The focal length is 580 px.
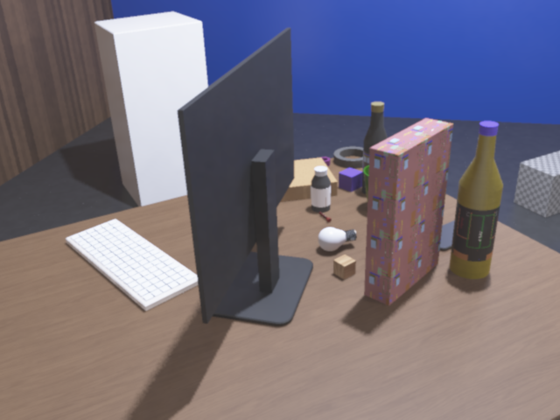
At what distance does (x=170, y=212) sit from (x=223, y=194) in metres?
0.597

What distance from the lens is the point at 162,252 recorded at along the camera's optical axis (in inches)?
48.66

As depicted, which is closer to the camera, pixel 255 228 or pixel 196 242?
pixel 196 242

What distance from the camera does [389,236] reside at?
1.007 m

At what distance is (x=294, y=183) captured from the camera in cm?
146.4

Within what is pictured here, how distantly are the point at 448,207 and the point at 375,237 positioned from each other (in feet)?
1.453

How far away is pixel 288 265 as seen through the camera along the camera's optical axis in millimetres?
1182

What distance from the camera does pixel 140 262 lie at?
1196mm

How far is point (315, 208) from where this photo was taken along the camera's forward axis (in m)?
1.403

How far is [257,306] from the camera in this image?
1.063 metres

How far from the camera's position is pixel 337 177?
1582 mm

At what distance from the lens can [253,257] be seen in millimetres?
1213

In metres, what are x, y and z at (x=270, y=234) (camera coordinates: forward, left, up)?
(1.050, 0.017, -0.044)

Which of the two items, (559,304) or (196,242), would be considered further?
(559,304)

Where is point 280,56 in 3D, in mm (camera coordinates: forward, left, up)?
(1100, -1, 292)

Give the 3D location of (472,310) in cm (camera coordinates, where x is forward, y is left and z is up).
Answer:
(105.3, -34.3, -17.9)

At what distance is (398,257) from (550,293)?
0.299 m

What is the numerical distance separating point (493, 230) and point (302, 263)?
0.370 metres

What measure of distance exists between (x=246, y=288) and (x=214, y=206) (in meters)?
0.322

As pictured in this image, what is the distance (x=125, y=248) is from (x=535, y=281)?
835 mm
